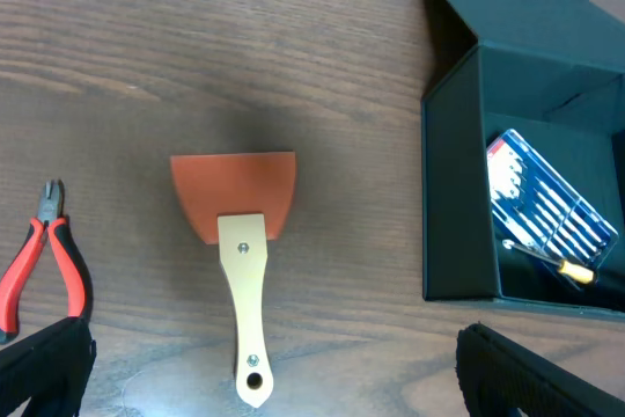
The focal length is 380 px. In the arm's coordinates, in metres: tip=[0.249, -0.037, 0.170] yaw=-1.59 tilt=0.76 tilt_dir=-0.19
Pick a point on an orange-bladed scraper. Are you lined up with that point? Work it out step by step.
Orange-bladed scraper: at (234, 187)
Where the gripper would land if lowered straight down: (235, 330)
Gap right in the image: about -0.005 m
Gap up in the image: about 0.103 m
Image right, in the arm's axes = (cos(yaw), sin(yaw)) = (cos(-1.59), sin(-1.59)) = (-0.019, -1.000)
Image up, in the arm's axes = (-sin(yaw), cos(yaw)) = (1.000, -0.019)
Move = gap right * image right + gap up * image up = -0.005 * (-0.019, -1.000) + 0.103 * (1.000, -0.019) = (0.103, 0.003) m
New position = tip + move = (0.249, -0.037) + (0.103, 0.003) = (0.352, -0.034) m
Length of the move = sqrt(0.103^2 + 0.003^2) = 0.103 m
Lined up (within 0.02 m)? 0.103 >= 0.02, so no
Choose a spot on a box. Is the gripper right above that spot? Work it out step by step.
Box: at (545, 79)
Where the gripper would land if lowered straight down: (235, 330)
Gap right in the image: about 0.233 m
Gap up in the image: about 0.190 m
Image right, in the arm's axes = (cos(yaw), sin(yaw)) = (cos(-1.59), sin(-1.59)) = (-0.019, -1.000)
Image up, in the arm's axes = (-sin(yaw), cos(yaw)) = (1.000, -0.019)
Move = gap right * image right + gap up * image up = 0.233 * (-0.019, -1.000) + 0.190 * (1.000, -0.019) = (0.186, -0.237) m
New position = tip + move = (0.249, -0.037) + (0.186, -0.237) = (0.435, -0.274) m
Length of the move = sqrt(0.186^2 + (-0.237)^2) = 0.301 m
Lined up (within 0.02 m)? 0.301 >= 0.02, so no
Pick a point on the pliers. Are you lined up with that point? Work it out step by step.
Pliers: at (49, 220)
Where the gripper would land if lowered straight down: (235, 330)
Gap right in the image: about -0.130 m
Gap up in the image: about 0.071 m
Image right, in the arm's axes = (cos(yaw), sin(yaw)) = (cos(-1.59), sin(-1.59)) = (-0.019, -1.000)
Image up, in the arm's axes = (-sin(yaw), cos(yaw)) = (1.000, -0.019)
Move = gap right * image right + gap up * image up = -0.130 * (-0.019, -1.000) + 0.071 * (1.000, -0.019) = (0.073, 0.129) m
New position = tip + move = (0.249, -0.037) + (0.073, 0.129) = (0.322, 0.092) m
Length of the move = sqrt(0.073^2 + 0.129^2) = 0.148 m
Lined up (within 0.02 m)? 0.148 >= 0.02, so no
